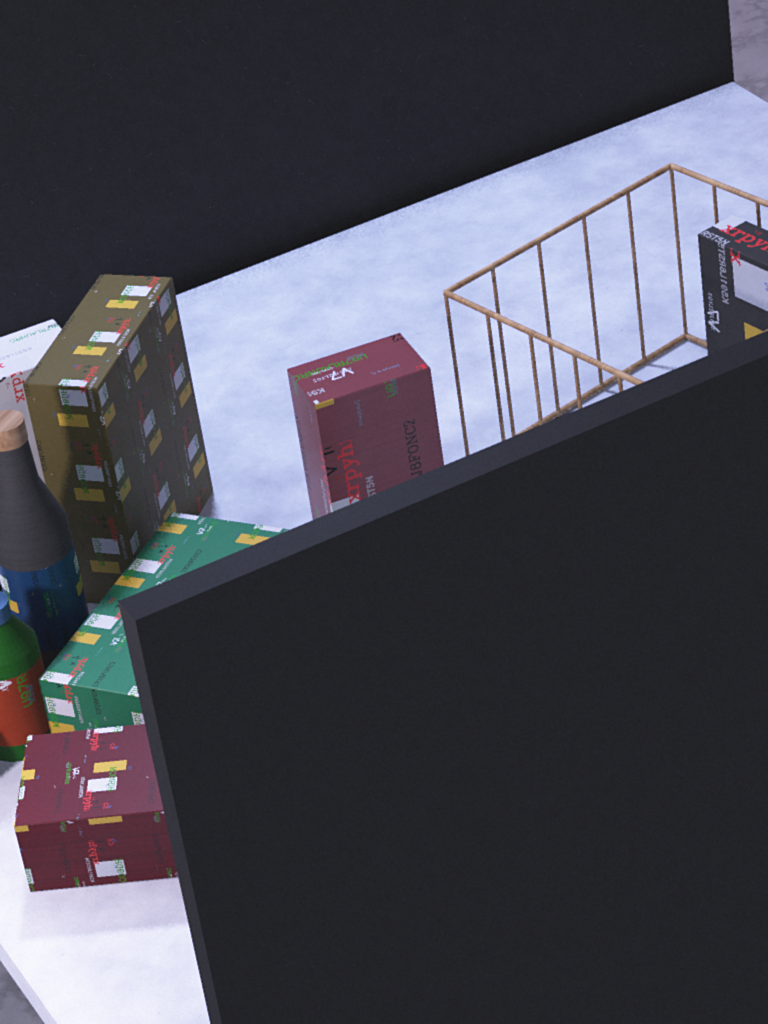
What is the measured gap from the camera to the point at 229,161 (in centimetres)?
290.8

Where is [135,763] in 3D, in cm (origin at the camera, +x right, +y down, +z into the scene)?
(-17.7, 17.9, 225.5)

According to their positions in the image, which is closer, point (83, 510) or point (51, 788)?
point (51, 788)

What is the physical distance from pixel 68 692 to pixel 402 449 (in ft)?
1.085

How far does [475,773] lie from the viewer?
1.686 m

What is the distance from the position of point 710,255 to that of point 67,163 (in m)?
0.615

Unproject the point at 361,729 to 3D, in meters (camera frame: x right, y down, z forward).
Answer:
(-0.012, 0.112, 1.632)

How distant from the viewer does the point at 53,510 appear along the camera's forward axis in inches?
93.44

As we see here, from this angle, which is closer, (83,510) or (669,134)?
(83,510)

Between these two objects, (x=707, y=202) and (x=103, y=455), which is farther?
(x=707, y=202)

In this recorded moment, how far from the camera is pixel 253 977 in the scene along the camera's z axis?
1.674 m

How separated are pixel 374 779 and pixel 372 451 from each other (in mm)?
827

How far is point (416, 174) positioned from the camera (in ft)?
9.900

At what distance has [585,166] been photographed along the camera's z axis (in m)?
3.029

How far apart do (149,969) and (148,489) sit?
1.572 feet

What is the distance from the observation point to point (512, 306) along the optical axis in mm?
2832

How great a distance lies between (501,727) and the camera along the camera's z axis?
168.0 cm
